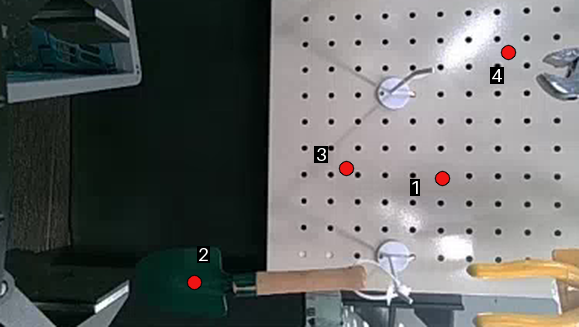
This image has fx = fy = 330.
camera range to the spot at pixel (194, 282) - 28.0 cm.
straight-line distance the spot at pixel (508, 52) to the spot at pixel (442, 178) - 14.9 cm.
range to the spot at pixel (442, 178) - 34.6 cm.
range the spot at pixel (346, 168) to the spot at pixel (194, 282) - 18.8 cm.
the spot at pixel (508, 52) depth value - 34.1 cm.
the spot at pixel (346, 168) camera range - 35.7 cm.
